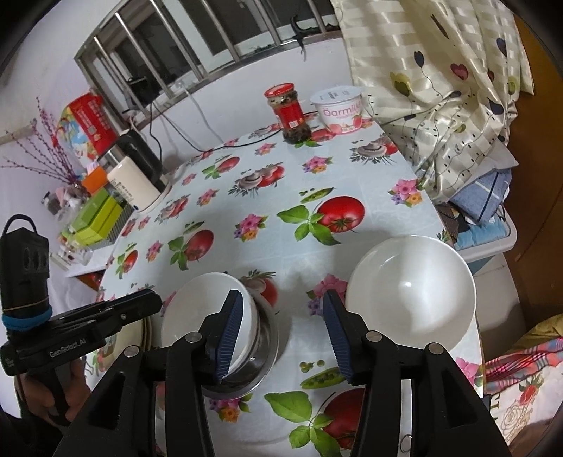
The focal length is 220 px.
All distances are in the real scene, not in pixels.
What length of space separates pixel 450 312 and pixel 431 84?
1.691 feet

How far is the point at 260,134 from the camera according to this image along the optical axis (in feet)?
1.838

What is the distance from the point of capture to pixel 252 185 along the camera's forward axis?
0.411 meters

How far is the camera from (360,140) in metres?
0.381

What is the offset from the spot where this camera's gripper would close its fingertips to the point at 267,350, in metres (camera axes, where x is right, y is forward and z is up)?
(-0.014, 0.052, -0.066)

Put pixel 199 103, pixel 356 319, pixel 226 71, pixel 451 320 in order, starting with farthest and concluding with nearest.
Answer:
pixel 199 103 > pixel 226 71 > pixel 451 320 > pixel 356 319

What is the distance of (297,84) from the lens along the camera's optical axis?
54.7 centimetres

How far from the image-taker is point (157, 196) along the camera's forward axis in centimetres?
55.4

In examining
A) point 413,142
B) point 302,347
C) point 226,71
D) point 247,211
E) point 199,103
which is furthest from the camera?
point 199,103

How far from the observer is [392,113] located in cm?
45.1

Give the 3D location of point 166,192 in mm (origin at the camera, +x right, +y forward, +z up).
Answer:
(-346, 576, 141)

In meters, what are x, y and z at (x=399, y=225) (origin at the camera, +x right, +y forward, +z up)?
(0.149, 0.242, 0.018)

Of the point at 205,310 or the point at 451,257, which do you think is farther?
the point at 205,310

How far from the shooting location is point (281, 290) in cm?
25.3

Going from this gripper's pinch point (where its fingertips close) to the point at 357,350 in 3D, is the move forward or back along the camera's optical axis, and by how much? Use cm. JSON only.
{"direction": "back", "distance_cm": 5.7}

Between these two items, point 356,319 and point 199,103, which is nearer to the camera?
point 356,319

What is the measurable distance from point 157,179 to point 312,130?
0.436 meters

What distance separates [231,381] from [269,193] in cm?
30.0

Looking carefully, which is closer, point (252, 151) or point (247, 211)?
point (247, 211)

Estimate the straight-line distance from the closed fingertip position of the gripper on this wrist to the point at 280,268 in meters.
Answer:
0.144

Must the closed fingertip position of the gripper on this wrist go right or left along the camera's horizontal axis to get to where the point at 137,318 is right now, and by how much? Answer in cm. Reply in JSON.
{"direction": "left", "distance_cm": 11.8}

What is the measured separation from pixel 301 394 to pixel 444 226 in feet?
0.803

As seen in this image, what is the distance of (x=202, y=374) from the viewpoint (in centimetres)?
6.3

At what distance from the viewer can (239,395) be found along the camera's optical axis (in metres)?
0.157

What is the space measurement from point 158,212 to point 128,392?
57.2 centimetres

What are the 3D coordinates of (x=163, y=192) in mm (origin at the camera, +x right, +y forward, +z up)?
(-351, 567, 138)

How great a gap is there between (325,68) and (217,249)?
0.605m
